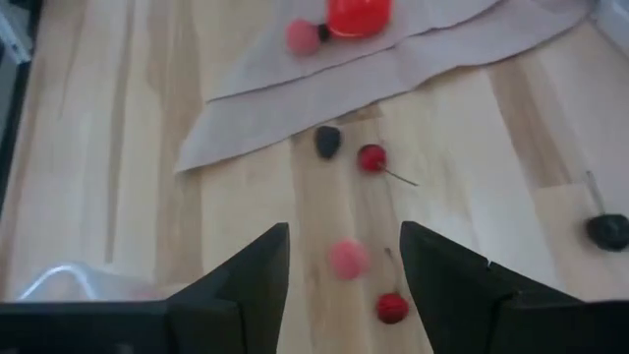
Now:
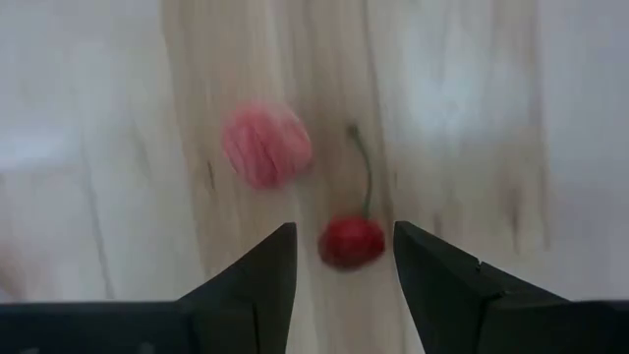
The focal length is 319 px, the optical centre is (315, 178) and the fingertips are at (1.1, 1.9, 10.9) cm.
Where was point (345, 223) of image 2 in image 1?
[386, 298]
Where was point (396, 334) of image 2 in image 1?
out of view
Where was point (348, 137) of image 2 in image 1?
[385, 252]
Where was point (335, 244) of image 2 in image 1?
[383, 306]
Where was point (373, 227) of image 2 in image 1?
[401, 300]
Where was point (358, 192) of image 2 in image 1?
[391, 280]
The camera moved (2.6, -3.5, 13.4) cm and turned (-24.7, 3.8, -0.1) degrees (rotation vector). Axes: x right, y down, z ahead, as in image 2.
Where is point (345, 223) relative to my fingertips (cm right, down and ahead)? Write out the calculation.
Match in image 1: (386, 298)
Lens distortion: small
Without the rotation = (386, 298) rotated by (24.7, -3.8, 0.1) degrees = (360, 155)
Parallax in y = 155 - 223 = -68 px
Pixels from centre = 155 - 178 = -23 px
Depth = (focal length × move down - pixels from centre × move ahead) / parallax = (319 × (-3.5) - (-23) × 13.4) / (-68) = (-1116.5 - (-308.2)) / (-68) = -808.3 / (-68) = 11.9 cm
Right of the camera = (x - centre x) × depth / focal length = (345 - 315) × 11.9 / 319 = 1.1 cm
Down from the camera = (y - centre y) × depth / focal length = (223 - 178) × 11.9 / 319 = 1.7 cm
Offset = (right, down, depth) - fingertips = (1.1, 1.7, 11.9) - (1.1, 1.9, 10.9) = (0.0, -0.2, 1.0) cm
Is that point where the fingertips would close? maybe
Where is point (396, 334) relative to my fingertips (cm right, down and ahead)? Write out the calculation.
Match in image 1: out of view, so can't triangulate
Depth ≈ 12.4 cm
Right of the camera = (x - centre x) × depth / focal length = (396 - 315) × 12.4 / 319 = 3.1 cm
Down from the camera = (y - centre y) × depth / focal length = (334 - 178) × 12.4 / 319 = 6.1 cm
Offset = (right, down, depth) - fingertips = (3.1, 6.1, 12.4) - (1.1, 1.9, 10.9) = (2.0, 4.2, 1.5) cm
Is that point where the fingertips would close? no
